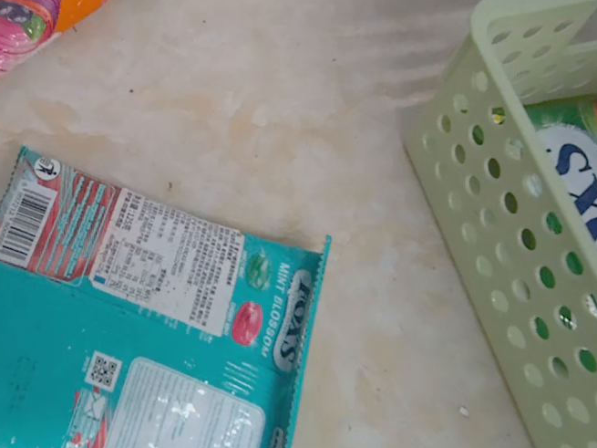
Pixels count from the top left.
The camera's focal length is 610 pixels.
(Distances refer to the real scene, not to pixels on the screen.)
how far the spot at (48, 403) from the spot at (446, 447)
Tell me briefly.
Just about 169 mm.
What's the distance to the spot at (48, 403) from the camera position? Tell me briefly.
232 mm, roughly.
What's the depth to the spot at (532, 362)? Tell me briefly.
Around 294 mm.
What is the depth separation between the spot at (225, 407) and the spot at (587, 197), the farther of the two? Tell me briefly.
by 63 mm
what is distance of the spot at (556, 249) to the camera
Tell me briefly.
Roughly 265 mm.
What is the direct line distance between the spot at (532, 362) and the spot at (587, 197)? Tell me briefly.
roughly 74 mm
